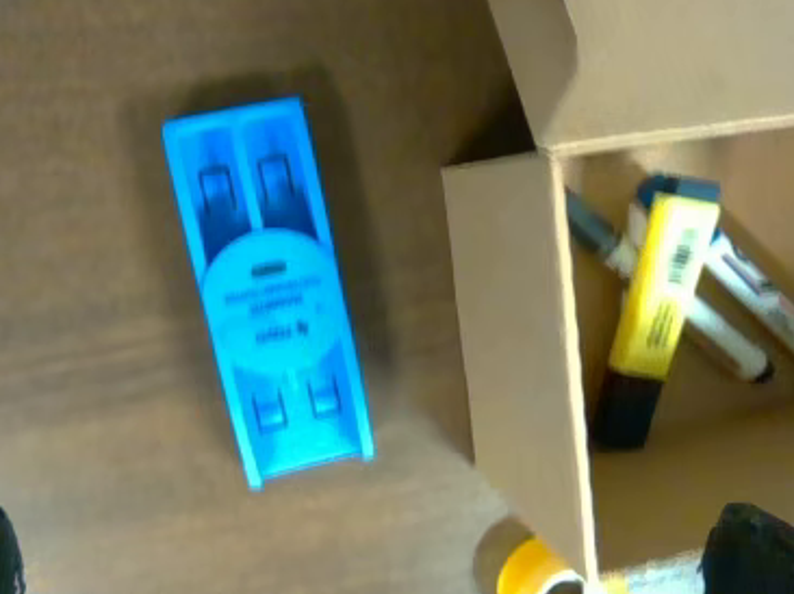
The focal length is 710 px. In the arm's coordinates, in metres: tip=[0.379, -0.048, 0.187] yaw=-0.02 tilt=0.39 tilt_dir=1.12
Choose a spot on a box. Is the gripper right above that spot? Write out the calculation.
Box: pixel (723, 24)
Spot straight below the gripper: (289, 330)
Gap right in the picture ≈ 0.132 m
Gap up in the picture ≈ 0.105 m
Picture right, in the arm's axes = (cos(yaw), sin(yaw)) = (cos(-0.02), sin(-0.02)) = (1.000, -0.020)
Picture up, in the arm's axes = (-sin(yaw), cos(yaw)) = (0.020, 1.000)
Move = gap right · picture right + gap up · picture up = 0.132 · (1.000, -0.020) + 0.105 · (0.020, 1.000) = (0.134, 0.102) m
Goal = tip + move = (0.379, -0.048) + (0.134, 0.102) = (0.513, 0.054) m
Distance to move = √(0.134² + 0.102²) = 0.168 m
Lined up (within 0.02 m)? 0.168 ≥ 0.02, so no
